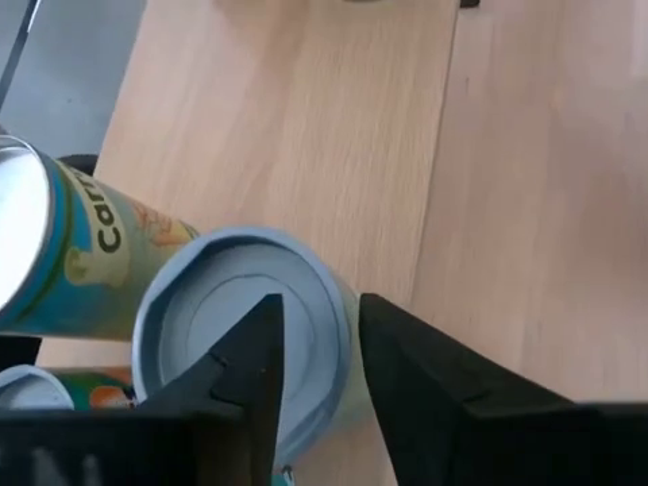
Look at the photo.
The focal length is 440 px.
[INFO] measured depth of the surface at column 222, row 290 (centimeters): 12.1
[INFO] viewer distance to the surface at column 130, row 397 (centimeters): 17.2
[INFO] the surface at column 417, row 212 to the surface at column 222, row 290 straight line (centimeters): 10.2
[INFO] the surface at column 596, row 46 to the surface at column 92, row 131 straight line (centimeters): 157.0
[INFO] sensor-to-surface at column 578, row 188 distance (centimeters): 31.6
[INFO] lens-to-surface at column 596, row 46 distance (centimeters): 33.8
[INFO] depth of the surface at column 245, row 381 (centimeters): 6.3
